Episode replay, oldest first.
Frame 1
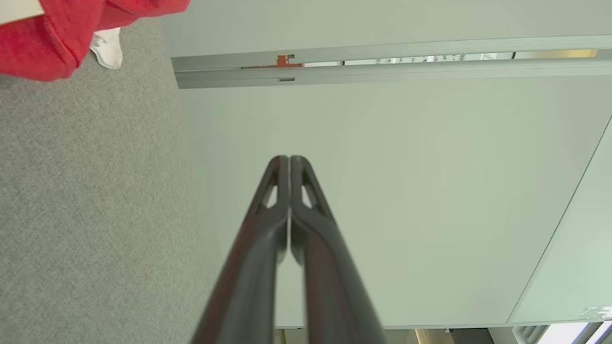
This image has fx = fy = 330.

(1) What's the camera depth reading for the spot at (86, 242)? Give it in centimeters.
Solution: roughly 20.6 cm
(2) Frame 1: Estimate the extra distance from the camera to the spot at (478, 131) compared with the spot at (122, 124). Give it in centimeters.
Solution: roughly 53.0 cm
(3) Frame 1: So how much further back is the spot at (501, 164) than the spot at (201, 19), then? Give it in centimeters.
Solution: roughly 22.3 cm
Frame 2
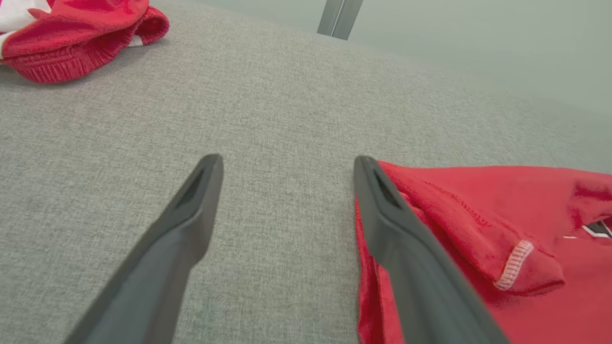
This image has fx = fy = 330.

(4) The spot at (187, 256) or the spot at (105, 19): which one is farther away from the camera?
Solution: the spot at (105, 19)
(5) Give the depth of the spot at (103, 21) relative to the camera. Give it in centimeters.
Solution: roughly 20.4 cm
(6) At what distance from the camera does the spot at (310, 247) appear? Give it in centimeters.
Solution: roughly 18.2 cm
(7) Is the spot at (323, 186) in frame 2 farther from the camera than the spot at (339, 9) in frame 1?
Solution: nope
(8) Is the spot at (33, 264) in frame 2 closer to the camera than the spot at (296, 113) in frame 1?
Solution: yep
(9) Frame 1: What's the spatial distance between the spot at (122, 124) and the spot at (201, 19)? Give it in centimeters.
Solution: roughly 45.6 cm
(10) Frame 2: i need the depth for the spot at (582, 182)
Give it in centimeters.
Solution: roughly 25.5 cm
